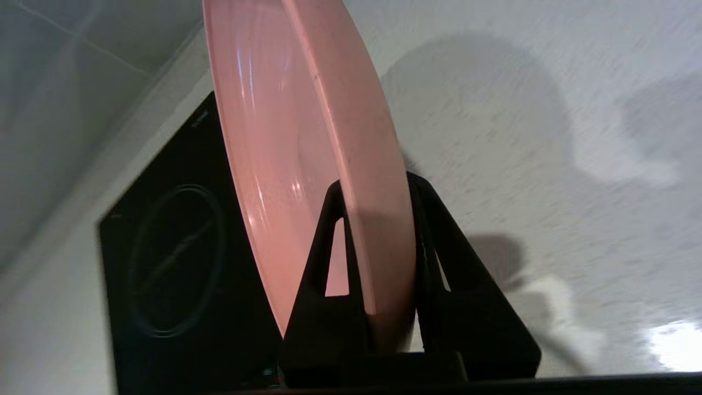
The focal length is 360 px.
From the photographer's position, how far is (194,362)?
15.26 inches

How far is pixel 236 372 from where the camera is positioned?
13.92 inches

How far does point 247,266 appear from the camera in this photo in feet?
1.255

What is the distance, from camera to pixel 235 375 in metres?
0.353
